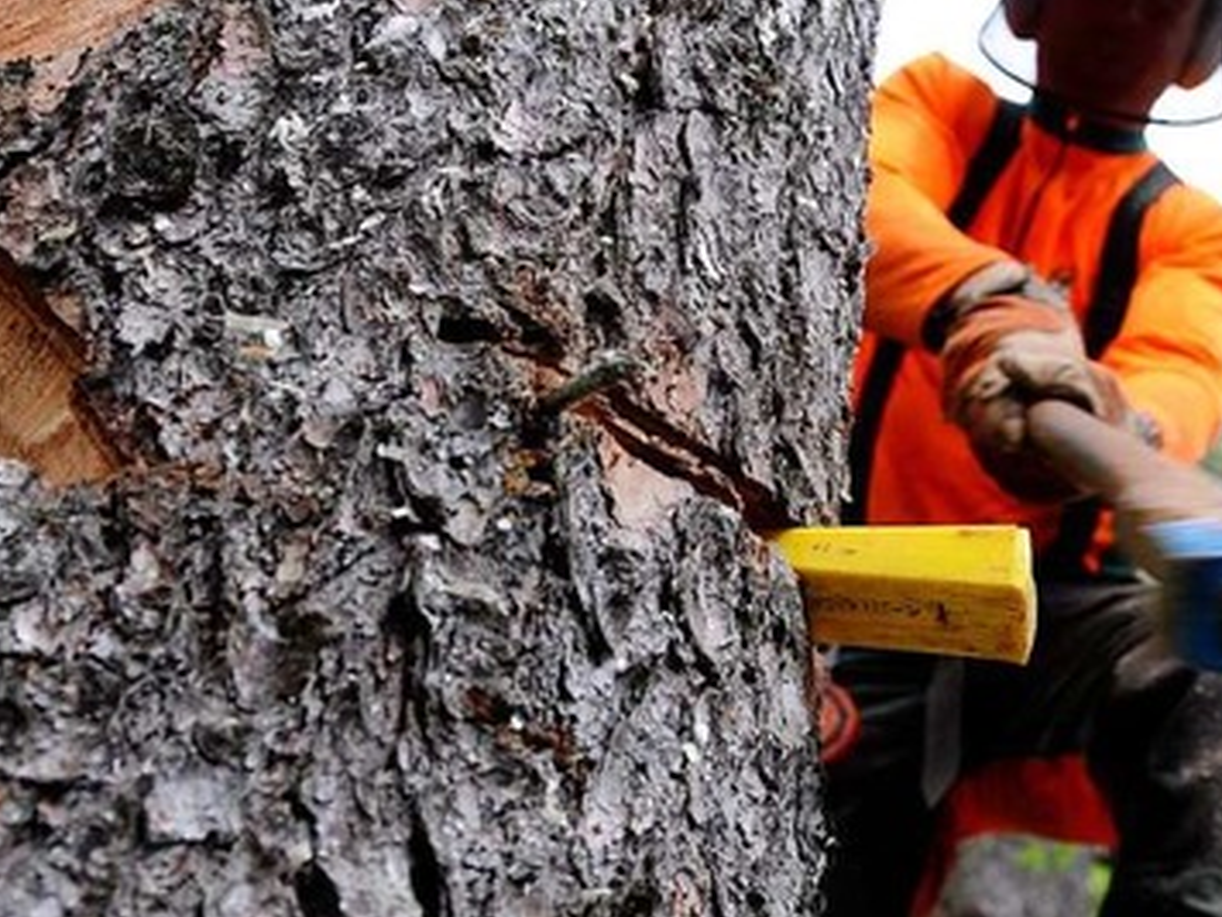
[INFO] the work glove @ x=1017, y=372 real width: 10.6 centimeters.
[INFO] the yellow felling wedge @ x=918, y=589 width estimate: 6.1 centimeters.
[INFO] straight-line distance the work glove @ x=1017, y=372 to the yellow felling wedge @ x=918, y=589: 45.3 centimeters.
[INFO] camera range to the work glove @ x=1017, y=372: 141.6 centimeters.
